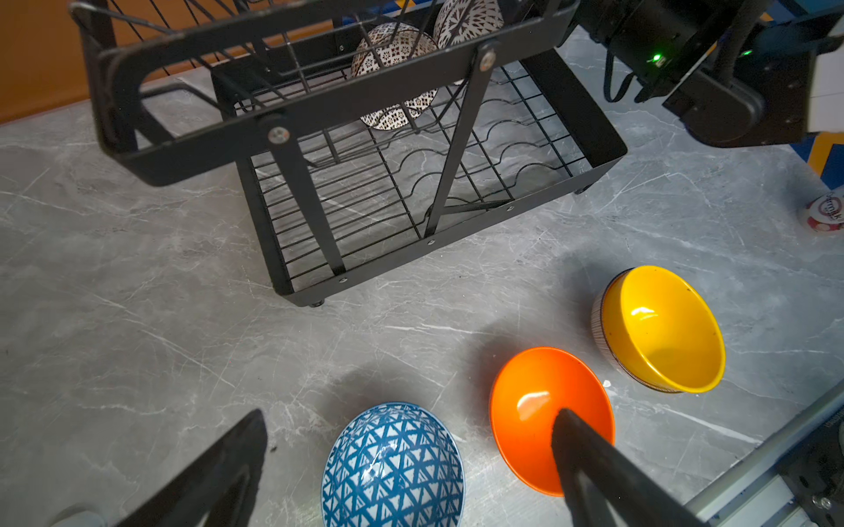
**Question:** If the end effector should aim straight at the patterned bowl @ (394, 467), what in-plane move is needed? Roughly is fine.
**Answer:** The lateral and vertical move bringing the gripper in line with the patterned bowl @ (394, 467) is 2 cm left and 21 cm down.

**Question:** From the tips of the fingers, how far forward along the approach axis is the orange bowl @ (543, 383)? Roughly is fine.
**Answer:** The axial distance from the jaws to the orange bowl @ (543, 383) is 15 cm.

**Question:** does the gripper need to shift left to line up with the yellow bowl @ (655, 324)
(yes/no)
**Answer:** no

